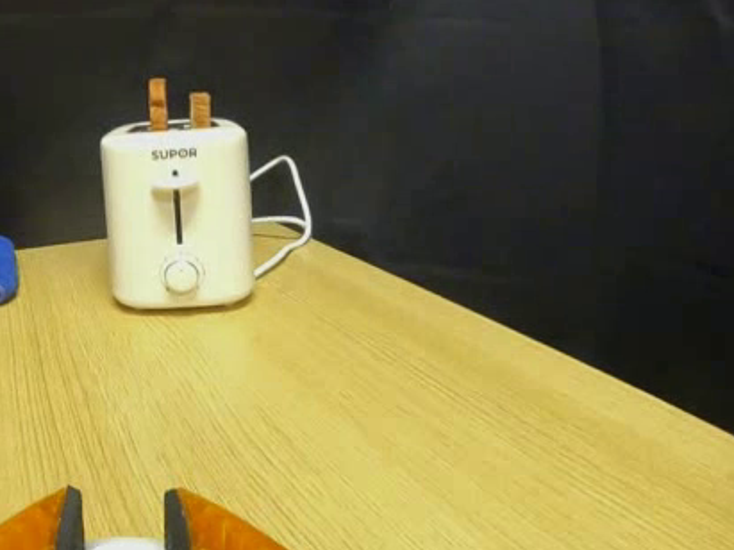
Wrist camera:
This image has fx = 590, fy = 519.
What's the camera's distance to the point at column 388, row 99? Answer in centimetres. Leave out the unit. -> 79.2
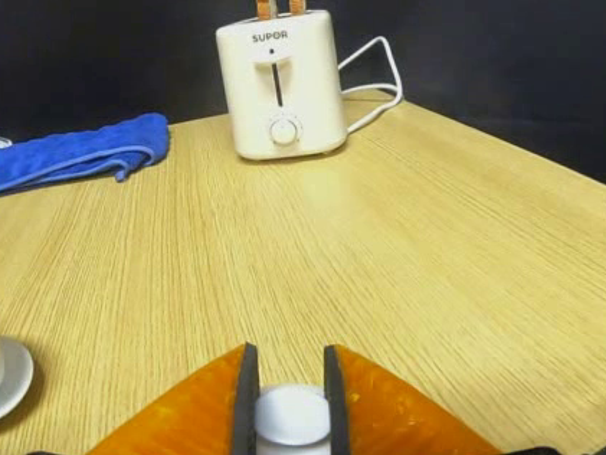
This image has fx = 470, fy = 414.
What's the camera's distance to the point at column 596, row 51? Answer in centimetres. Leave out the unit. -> 60.7
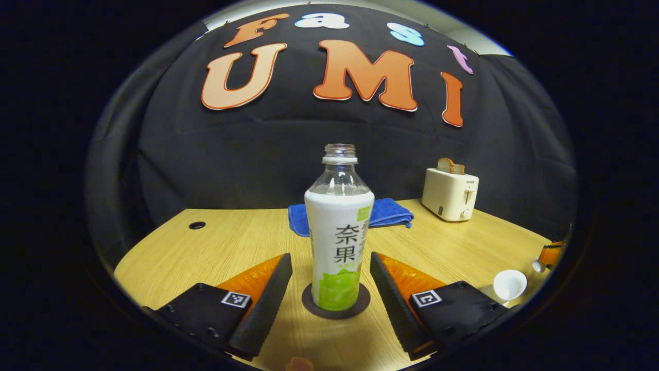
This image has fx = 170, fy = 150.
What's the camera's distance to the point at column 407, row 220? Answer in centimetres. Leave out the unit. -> 20.6
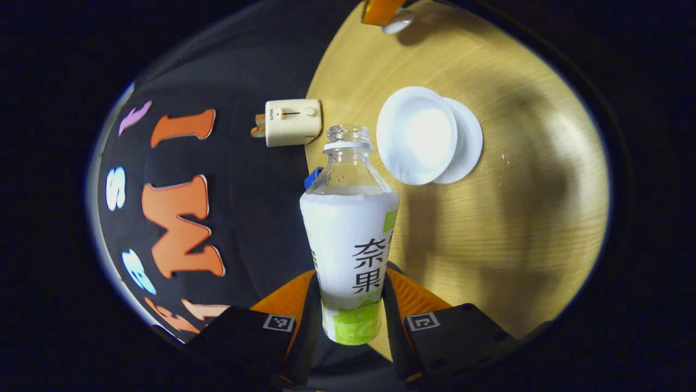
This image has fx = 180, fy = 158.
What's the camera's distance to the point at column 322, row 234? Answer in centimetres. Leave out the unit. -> 8.5
